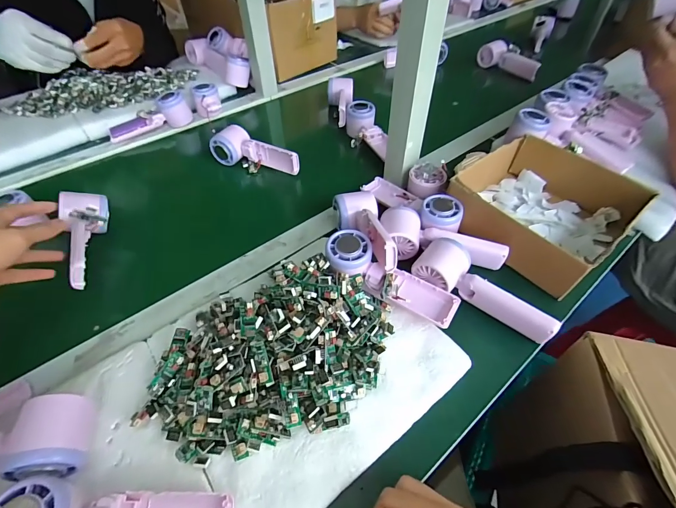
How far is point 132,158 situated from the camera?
0.796 m

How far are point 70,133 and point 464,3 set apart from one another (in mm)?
1232

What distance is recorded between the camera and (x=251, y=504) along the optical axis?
0.930 feet

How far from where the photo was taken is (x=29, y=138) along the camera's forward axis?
25.11 inches

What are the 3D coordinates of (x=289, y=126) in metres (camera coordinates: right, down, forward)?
(-0.138, -0.361, 0.950)

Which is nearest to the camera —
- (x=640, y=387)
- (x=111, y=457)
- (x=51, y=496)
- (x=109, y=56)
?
(x=51, y=496)

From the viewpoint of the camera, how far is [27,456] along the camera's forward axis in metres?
0.269

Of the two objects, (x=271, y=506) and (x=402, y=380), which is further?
(x=402, y=380)

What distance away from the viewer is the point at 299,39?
79.9 centimetres

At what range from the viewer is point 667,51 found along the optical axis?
1.736 ft

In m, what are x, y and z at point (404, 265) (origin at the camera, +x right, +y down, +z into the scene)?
(0.089, 0.016, 0.452)

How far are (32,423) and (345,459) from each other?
0.875 ft

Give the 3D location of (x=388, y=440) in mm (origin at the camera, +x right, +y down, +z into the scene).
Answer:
(48, 174, 314)

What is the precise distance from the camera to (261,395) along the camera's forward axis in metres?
0.320

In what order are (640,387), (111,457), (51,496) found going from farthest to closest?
(640,387), (111,457), (51,496)

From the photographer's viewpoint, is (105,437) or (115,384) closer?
(105,437)

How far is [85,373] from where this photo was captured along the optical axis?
0.362 metres

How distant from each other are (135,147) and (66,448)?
0.574 m

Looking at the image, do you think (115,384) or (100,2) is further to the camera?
(100,2)

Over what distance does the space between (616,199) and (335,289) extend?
0.427m

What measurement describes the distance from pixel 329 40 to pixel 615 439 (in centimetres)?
95.3

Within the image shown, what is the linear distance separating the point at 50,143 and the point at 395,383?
75.5 cm

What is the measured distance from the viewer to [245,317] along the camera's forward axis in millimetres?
333
